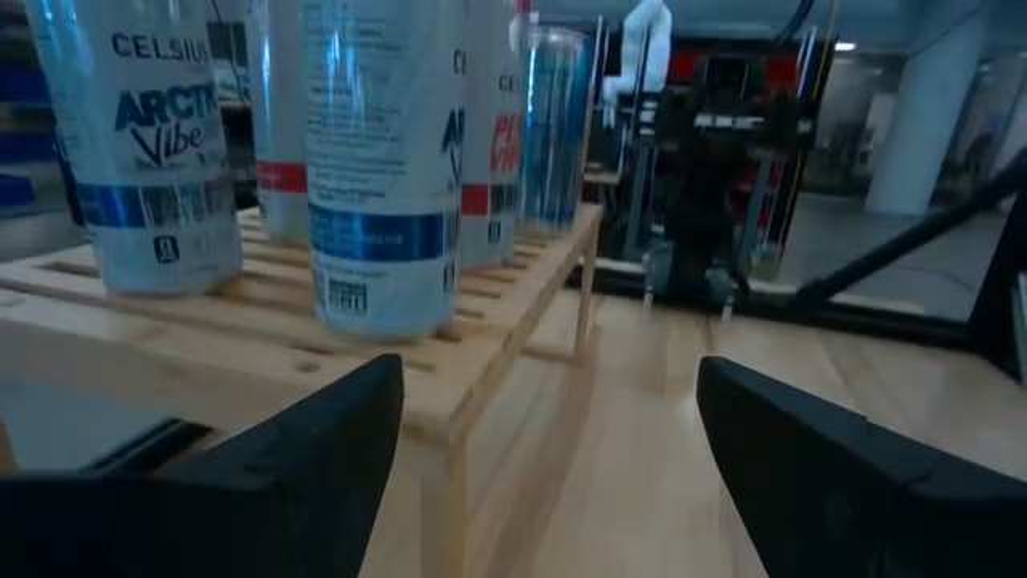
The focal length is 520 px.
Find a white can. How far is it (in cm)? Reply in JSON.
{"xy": [382, 42], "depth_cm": 16.0}
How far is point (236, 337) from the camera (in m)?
0.194
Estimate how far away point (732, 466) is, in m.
0.094
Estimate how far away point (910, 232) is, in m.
0.644
